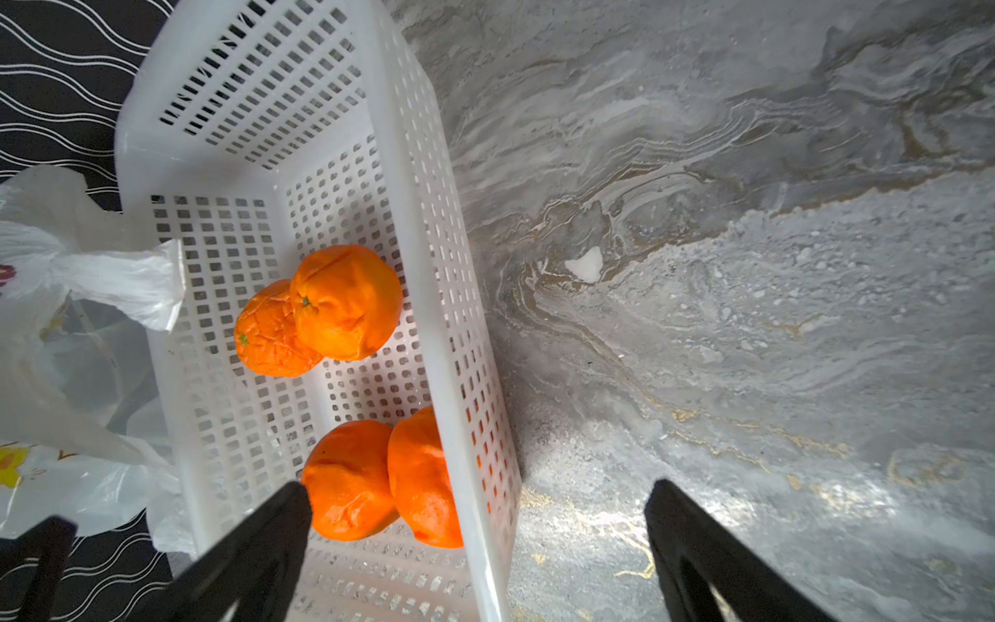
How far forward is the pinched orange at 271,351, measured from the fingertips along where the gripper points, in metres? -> ~0.135 metres.
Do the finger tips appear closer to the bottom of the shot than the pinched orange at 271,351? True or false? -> True.
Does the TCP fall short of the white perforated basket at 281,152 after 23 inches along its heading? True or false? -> False.
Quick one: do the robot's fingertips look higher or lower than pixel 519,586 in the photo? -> Higher.
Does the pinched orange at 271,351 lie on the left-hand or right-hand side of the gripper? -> Left.
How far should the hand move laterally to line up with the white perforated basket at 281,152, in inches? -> 6.8 inches left.
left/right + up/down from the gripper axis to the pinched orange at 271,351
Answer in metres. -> 0.146 metres left and 0.045 metres down.
